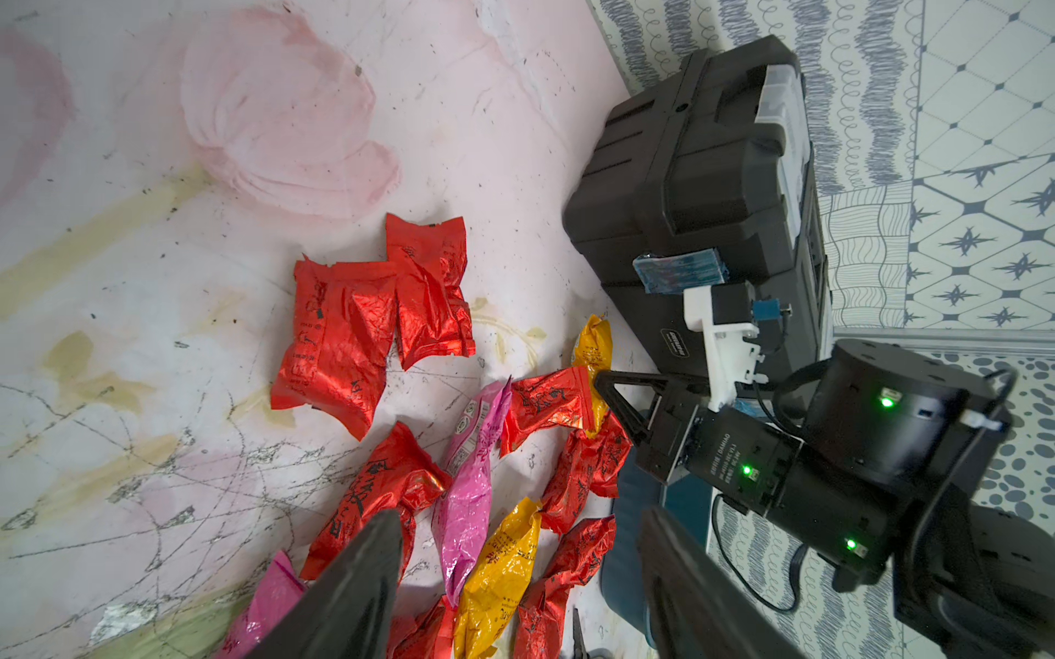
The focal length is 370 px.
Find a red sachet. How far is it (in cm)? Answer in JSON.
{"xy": [331, 374], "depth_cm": 19.2}
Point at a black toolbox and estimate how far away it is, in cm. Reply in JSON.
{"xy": [687, 184], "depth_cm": 28.5}
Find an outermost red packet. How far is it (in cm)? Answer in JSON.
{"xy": [588, 543], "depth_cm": 35.2}
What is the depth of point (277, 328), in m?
0.205
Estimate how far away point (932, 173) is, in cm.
46.6
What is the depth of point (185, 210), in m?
0.177
